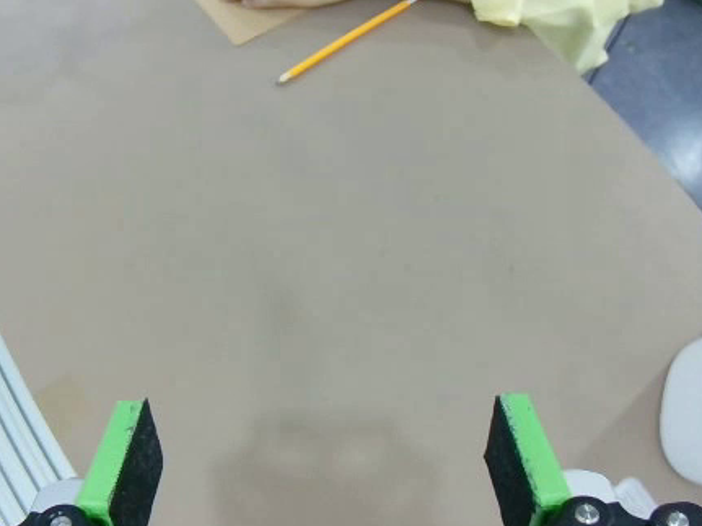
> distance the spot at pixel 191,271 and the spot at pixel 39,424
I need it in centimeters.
26.3
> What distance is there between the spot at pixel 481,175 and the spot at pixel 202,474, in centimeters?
34.4
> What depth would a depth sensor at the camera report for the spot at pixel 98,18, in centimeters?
55.7
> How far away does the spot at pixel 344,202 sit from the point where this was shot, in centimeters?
50.1
